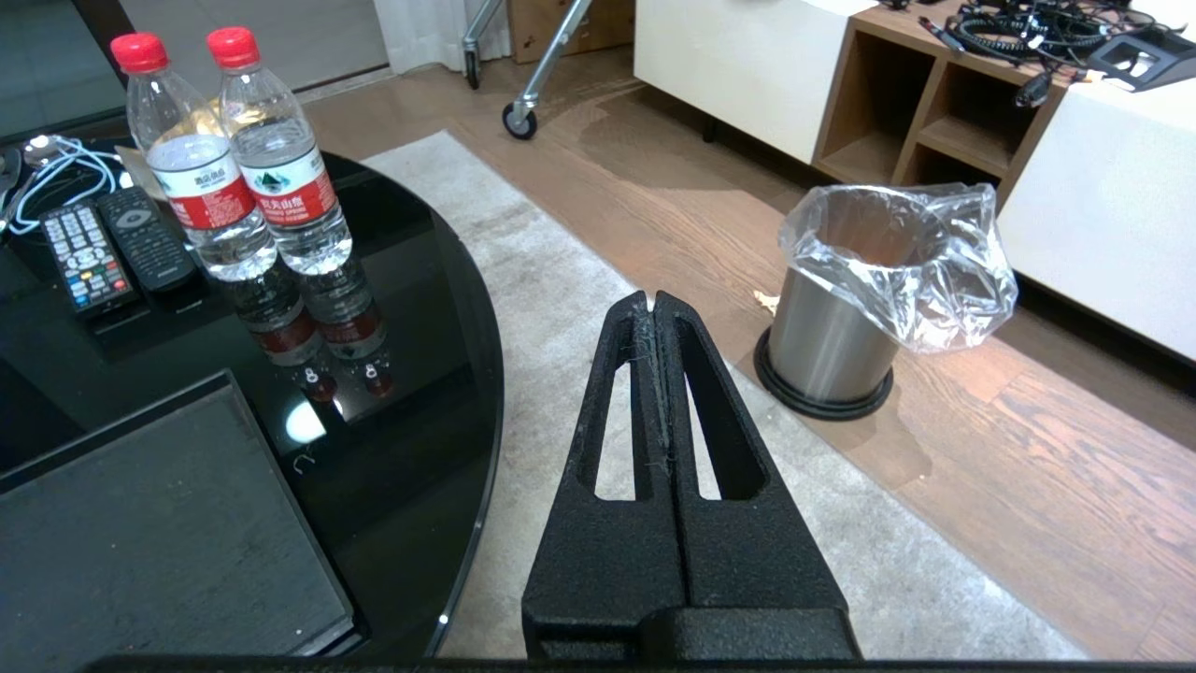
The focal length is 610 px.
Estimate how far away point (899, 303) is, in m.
0.76
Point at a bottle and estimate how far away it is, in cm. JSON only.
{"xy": [180, 138], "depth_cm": 44.7}
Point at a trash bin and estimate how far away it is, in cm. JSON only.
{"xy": [899, 279], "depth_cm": 76.9}
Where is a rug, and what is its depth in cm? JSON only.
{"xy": [932, 610], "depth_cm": 78.7}
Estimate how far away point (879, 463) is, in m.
0.94
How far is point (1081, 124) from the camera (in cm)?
88.2
